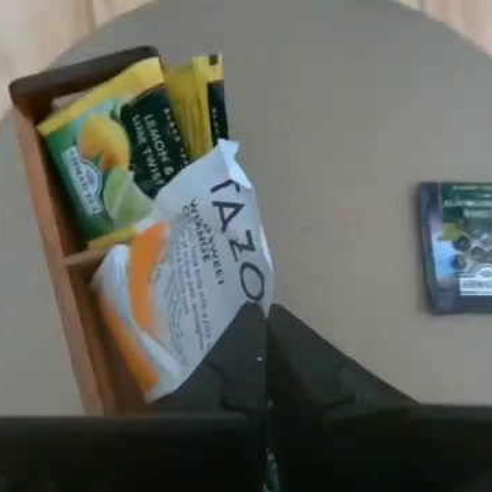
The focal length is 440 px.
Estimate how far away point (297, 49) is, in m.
0.275
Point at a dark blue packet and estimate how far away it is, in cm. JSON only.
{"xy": [480, 246], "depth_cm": 24.8}
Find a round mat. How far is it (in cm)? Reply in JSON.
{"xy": [361, 123], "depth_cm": 26.5}
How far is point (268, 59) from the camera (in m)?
0.273
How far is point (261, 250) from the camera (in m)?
0.119
